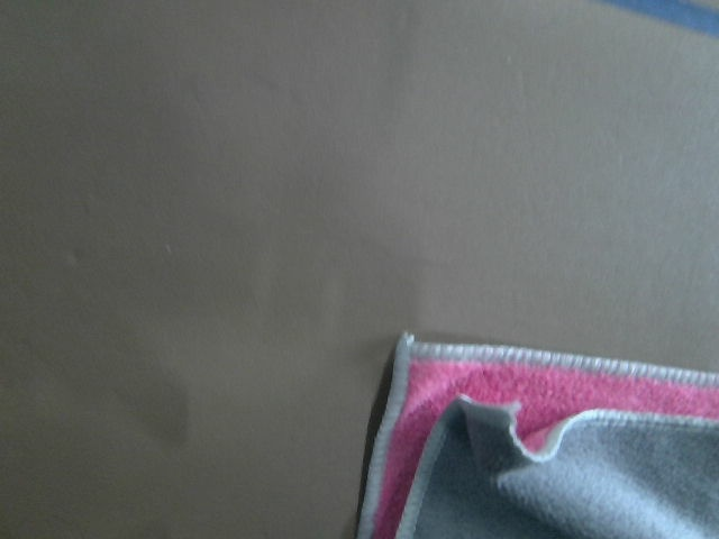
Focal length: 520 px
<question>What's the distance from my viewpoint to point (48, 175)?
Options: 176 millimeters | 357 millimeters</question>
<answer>176 millimeters</answer>
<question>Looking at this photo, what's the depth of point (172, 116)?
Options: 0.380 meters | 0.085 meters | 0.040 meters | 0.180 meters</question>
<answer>0.180 meters</answer>
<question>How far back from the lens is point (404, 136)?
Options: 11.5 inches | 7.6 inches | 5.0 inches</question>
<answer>7.6 inches</answer>
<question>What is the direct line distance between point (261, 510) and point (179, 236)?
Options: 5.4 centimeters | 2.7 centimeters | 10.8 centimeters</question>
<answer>10.8 centimeters</answer>
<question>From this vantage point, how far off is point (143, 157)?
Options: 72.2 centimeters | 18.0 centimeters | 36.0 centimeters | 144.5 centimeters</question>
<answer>18.0 centimeters</answer>
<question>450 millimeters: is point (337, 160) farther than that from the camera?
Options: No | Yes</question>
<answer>No</answer>
